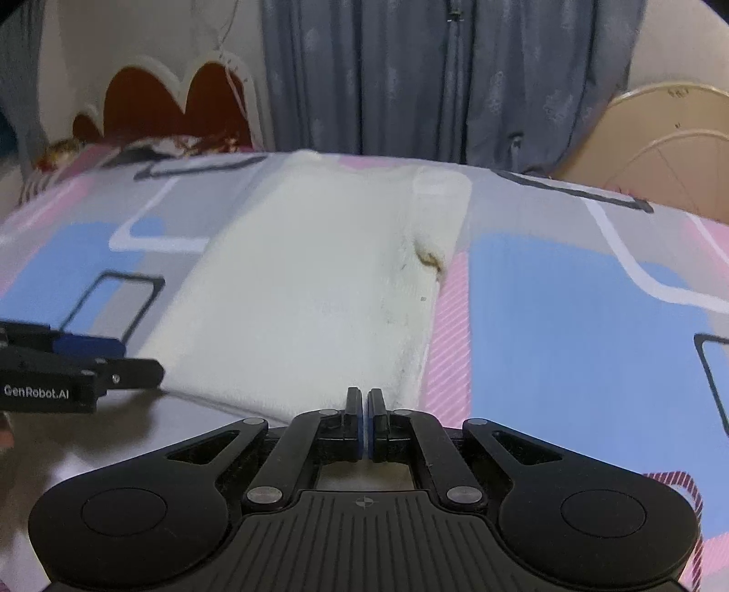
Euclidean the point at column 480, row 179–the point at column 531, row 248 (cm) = 15
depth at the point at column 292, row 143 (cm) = 121
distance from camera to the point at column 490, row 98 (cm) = 91
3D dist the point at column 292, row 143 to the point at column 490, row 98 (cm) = 77
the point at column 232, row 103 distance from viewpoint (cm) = 113
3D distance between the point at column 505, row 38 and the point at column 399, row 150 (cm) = 60
